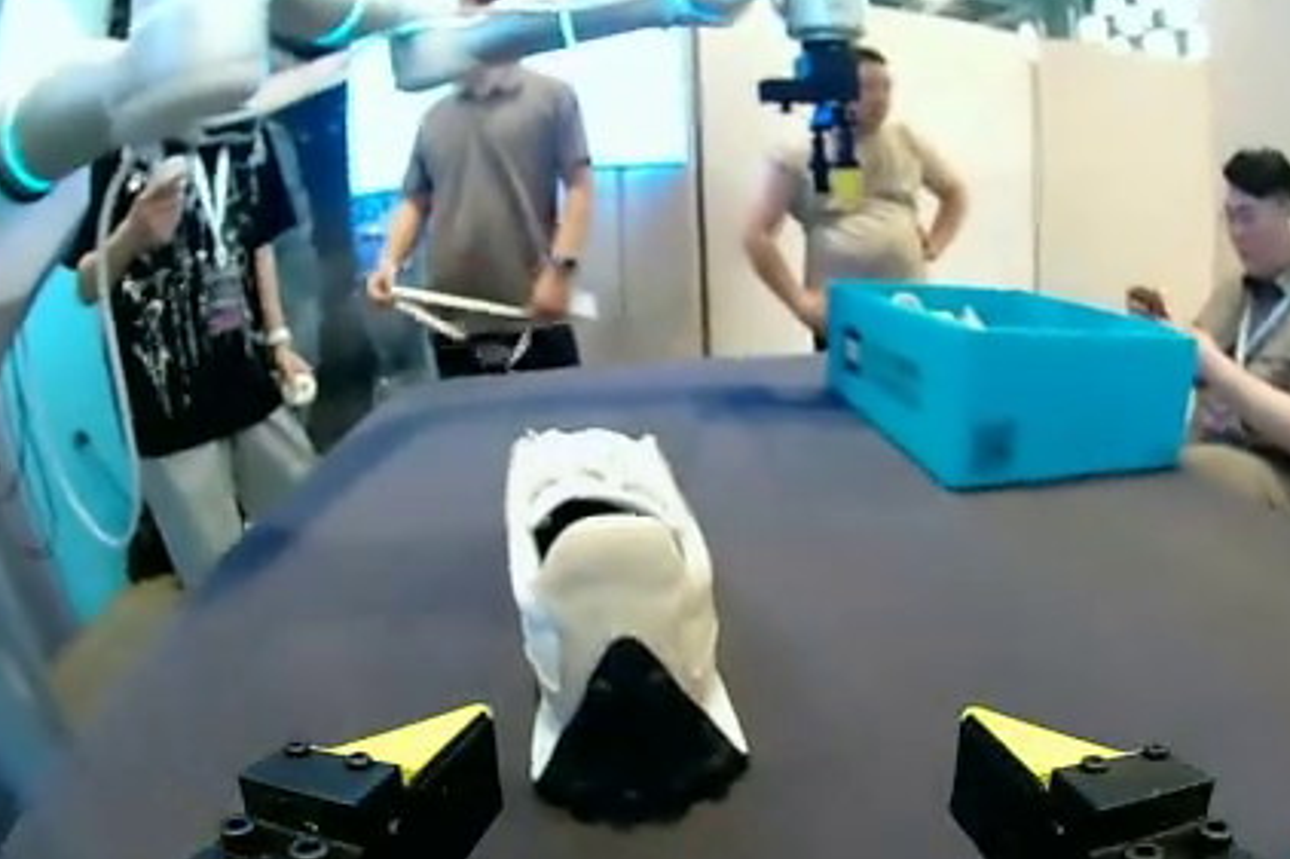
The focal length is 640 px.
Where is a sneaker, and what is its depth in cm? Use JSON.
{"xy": [606, 609], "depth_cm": 21.6}
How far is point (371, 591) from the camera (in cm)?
39.7
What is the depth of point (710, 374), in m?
0.946
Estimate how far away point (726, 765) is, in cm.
25.0
